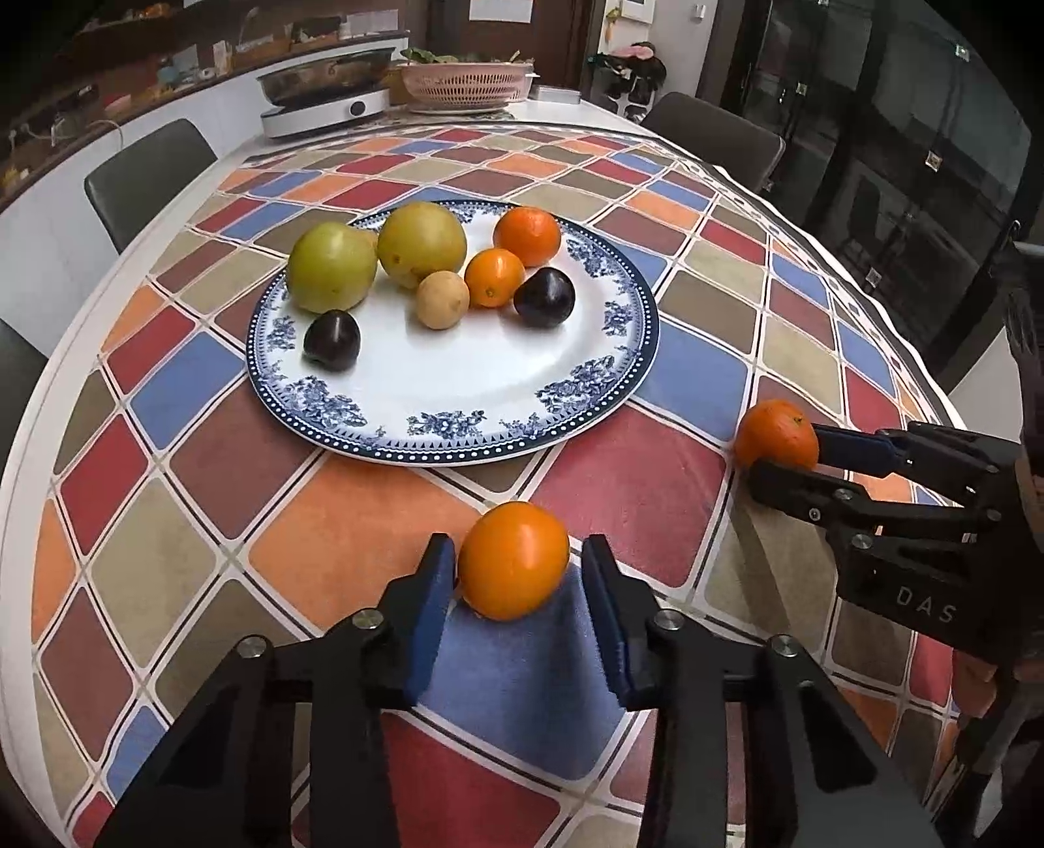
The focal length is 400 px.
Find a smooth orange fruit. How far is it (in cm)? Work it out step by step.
Position in the image: (513, 560)
Edge pixels: (477, 612), (545, 511)
Apparent size = sqrt((545 - 477)**2 + (612 - 511)**2) = 122 px
Actual size ~ 3.6 cm
Depth = focal length * actual size / apparent size = 400 * 3.6 / 122 = 11.8 cm
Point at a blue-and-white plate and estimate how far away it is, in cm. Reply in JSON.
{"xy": [483, 390], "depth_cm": 17.0}
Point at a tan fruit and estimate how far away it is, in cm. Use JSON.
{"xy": [444, 295], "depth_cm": 17.6}
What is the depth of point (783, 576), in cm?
13.6
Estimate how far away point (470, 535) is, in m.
0.116
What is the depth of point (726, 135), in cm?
51.5
